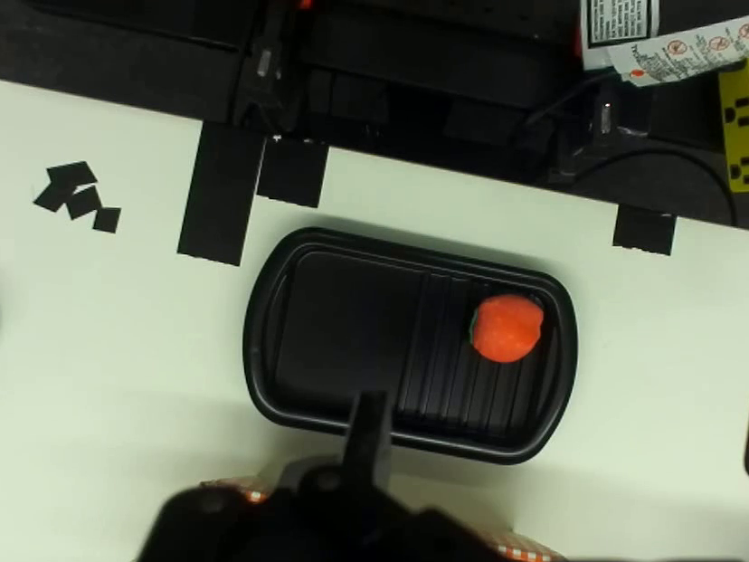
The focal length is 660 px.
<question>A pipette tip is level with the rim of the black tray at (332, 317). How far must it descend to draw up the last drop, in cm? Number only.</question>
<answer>2.9</answer>
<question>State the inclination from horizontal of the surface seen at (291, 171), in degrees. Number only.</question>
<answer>1</answer>
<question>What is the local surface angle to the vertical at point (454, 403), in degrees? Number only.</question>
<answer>88</answer>
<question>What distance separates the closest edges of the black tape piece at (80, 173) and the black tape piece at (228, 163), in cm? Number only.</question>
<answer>7.3</answer>
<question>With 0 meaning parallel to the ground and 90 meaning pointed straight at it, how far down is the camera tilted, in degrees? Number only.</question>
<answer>87</answer>
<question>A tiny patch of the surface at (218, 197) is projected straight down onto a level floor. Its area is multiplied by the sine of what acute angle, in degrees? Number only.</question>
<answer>90</answer>
